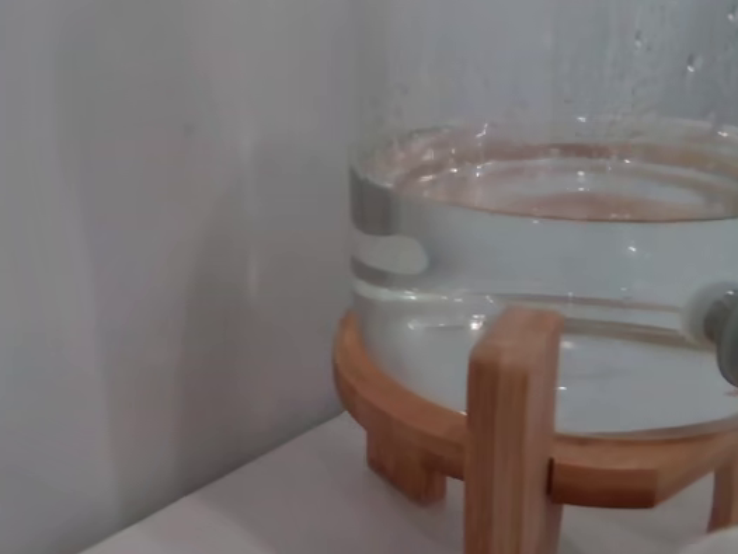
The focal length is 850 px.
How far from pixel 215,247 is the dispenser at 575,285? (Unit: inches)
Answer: 7.2 in
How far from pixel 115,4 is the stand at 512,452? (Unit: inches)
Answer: 8.4 in
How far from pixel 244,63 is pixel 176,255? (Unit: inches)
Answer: 3.3 in
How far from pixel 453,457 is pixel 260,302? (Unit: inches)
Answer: 7.1 in
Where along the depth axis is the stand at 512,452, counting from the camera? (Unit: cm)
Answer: 19.5 cm
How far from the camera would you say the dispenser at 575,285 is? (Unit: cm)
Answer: 22.9 cm
